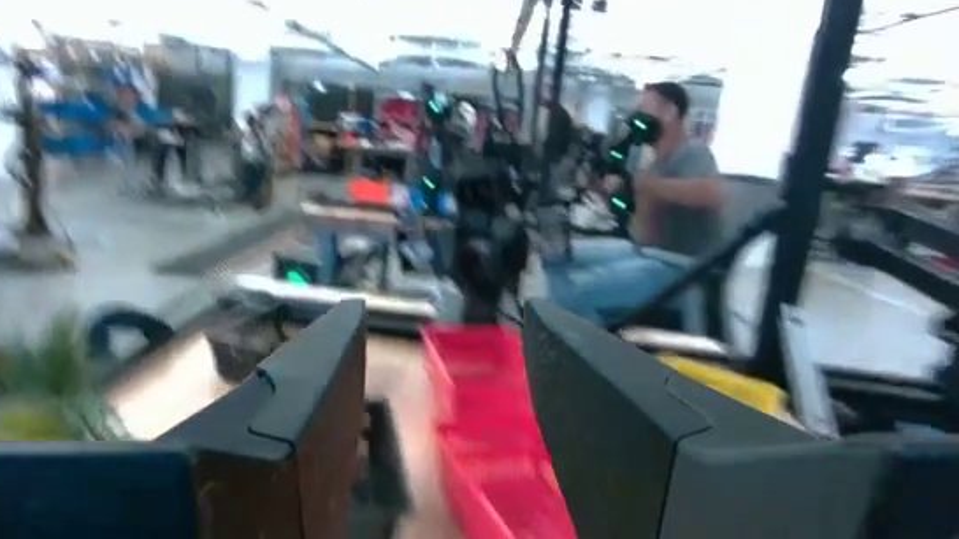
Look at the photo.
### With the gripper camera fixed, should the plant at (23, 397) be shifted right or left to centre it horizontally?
Right

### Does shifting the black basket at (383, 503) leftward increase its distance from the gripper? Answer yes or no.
Yes

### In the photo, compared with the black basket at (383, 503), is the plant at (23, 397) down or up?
Up

